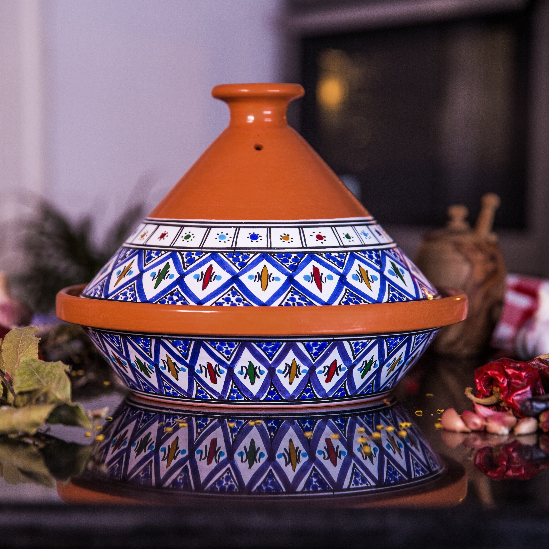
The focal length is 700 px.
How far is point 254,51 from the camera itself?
3.75 meters

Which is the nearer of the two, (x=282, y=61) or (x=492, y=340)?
(x=492, y=340)

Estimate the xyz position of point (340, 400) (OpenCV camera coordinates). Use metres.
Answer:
(0.05, 0.10, 0.55)

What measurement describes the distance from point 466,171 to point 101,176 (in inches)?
67.1

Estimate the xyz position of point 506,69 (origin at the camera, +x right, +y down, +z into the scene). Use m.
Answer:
(1.05, -0.93, 3.20)

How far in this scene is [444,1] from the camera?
3271 millimetres

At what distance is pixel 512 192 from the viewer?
3227 millimetres

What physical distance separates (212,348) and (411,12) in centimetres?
324

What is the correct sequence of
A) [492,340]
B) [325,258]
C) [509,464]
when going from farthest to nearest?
[492,340], [325,258], [509,464]

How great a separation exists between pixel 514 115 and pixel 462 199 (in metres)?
0.46

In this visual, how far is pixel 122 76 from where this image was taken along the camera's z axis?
3029 mm

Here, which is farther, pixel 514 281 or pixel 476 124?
pixel 476 124

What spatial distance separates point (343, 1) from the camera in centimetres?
353

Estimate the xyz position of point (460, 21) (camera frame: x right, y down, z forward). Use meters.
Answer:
(0.88, -1.20, 3.34)

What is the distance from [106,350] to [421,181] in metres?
3.14

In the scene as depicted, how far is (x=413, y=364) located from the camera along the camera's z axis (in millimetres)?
586

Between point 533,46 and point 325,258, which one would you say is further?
point 533,46

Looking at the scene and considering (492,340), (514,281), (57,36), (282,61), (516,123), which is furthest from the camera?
(282,61)

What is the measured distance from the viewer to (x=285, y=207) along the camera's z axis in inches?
21.5

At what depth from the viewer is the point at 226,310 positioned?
478 mm

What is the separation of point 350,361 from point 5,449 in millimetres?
243

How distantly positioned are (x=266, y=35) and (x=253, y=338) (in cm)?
355

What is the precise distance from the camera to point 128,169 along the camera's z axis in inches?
122
